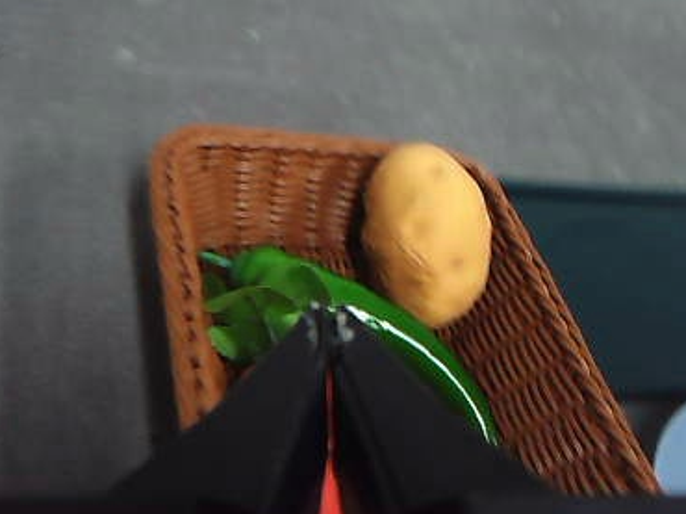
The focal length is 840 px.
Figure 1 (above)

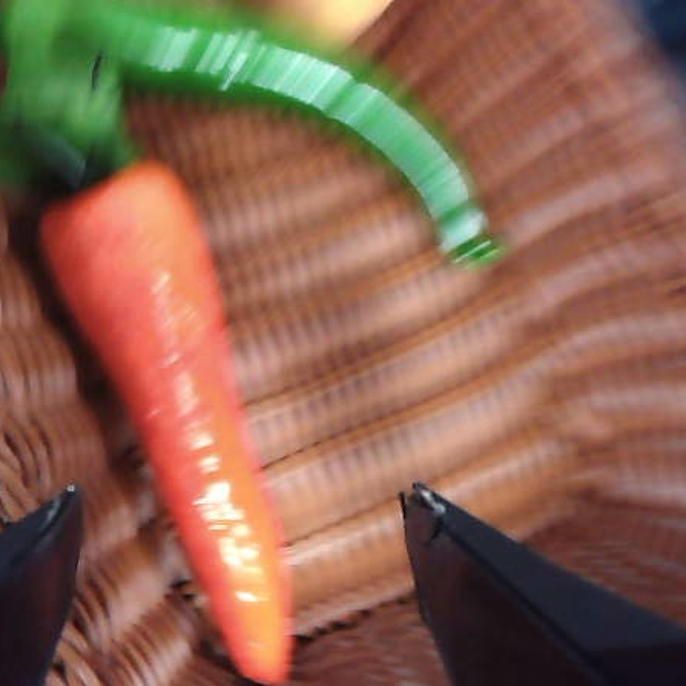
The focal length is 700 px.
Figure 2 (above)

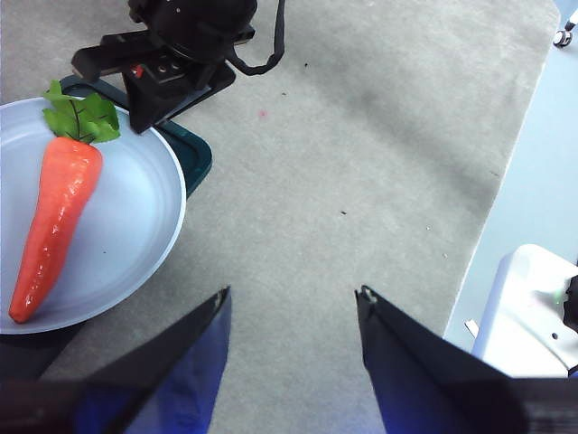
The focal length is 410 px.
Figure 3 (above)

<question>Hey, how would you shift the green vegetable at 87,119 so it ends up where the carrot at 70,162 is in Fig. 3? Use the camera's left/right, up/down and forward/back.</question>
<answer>Left 0.003 m, down 0.036 m, back 0.019 m</answer>
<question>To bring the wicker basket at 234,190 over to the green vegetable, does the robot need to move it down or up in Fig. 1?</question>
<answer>Down</answer>
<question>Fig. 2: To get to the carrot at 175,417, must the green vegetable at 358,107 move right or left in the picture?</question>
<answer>Left</answer>
